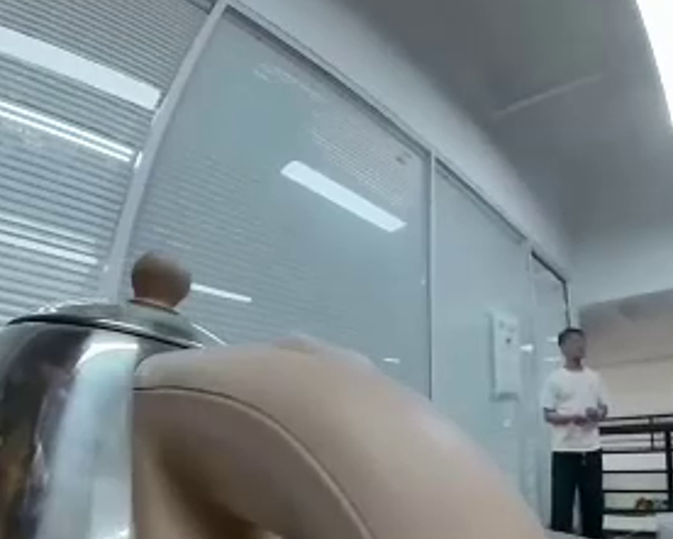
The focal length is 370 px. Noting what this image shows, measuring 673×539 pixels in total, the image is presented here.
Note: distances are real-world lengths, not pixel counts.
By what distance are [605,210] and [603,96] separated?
43.67 inches

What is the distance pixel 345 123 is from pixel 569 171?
281.0 cm

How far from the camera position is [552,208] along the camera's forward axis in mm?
2862

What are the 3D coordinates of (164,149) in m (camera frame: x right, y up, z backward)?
(-0.448, 0.308, -0.984)

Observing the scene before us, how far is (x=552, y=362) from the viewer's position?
7.277ft

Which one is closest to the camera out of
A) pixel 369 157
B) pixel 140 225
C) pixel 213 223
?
pixel 140 225

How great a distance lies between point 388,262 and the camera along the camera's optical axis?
139.5 centimetres

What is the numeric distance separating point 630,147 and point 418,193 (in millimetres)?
2578

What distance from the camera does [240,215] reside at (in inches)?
42.31

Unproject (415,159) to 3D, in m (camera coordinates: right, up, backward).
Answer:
(0.339, 0.508, -1.674)

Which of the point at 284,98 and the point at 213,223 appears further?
the point at 284,98

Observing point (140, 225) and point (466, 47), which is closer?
point (140, 225)

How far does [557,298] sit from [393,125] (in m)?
1.997

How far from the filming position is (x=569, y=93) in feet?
7.741

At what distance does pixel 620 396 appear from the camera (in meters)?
4.016

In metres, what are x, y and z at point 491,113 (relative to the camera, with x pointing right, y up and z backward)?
(1.009, 1.140, -2.405)

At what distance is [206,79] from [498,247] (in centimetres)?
167.3

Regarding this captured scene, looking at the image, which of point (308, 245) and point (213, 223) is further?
point (308, 245)

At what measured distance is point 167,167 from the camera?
98.0cm

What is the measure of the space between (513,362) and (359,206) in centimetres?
121.8

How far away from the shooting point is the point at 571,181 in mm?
3237

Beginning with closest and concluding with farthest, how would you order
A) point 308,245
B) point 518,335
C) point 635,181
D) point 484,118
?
point 308,245 → point 518,335 → point 484,118 → point 635,181

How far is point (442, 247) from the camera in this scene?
1.634 m
